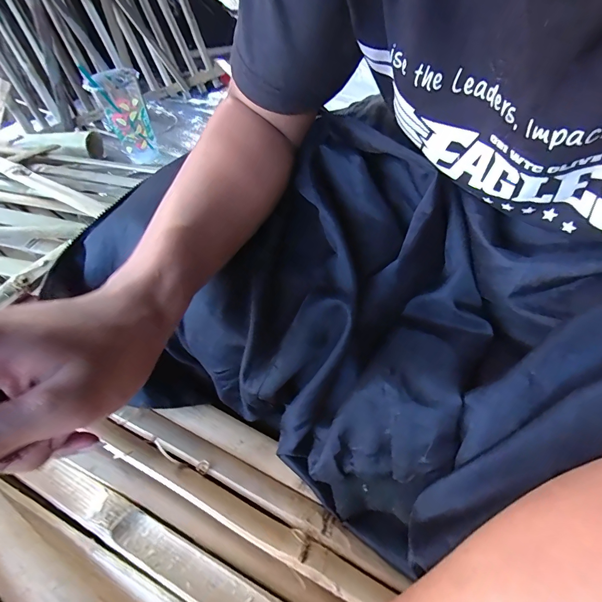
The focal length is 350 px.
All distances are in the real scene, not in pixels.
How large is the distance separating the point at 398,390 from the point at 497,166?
0.559 ft

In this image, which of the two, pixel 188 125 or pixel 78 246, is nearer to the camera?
pixel 78 246

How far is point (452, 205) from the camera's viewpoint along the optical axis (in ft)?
0.955

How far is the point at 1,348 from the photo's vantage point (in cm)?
13.7

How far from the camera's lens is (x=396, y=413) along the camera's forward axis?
248mm

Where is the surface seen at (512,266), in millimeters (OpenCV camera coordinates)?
(156, -25, 259)

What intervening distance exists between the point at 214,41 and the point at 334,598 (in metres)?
1.472

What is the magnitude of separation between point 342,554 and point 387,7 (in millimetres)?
368

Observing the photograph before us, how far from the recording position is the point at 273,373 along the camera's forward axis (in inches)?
10.82

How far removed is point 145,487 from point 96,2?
39.78 inches

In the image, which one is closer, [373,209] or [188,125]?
[373,209]

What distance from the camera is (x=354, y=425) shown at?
0.852 feet

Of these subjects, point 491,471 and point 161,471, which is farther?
point 161,471

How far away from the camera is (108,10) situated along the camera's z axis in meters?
0.788

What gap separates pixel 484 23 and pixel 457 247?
15.0 centimetres

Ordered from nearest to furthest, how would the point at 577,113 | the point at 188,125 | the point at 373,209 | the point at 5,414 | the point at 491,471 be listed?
the point at 5,414 < the point at 577,113 < the point at 491,471 < the point at 373,209 < the point at 188,125

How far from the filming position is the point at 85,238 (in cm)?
35.7

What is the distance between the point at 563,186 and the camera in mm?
229

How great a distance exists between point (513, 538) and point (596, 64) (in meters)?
0.216

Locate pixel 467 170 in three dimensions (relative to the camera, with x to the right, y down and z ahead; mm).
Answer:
(126, -99, 266)

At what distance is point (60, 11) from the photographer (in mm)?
745

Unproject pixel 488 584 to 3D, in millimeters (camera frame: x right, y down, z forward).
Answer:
(75, 114, 141)

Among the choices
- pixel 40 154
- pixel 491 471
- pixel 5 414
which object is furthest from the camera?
pixel 40 154
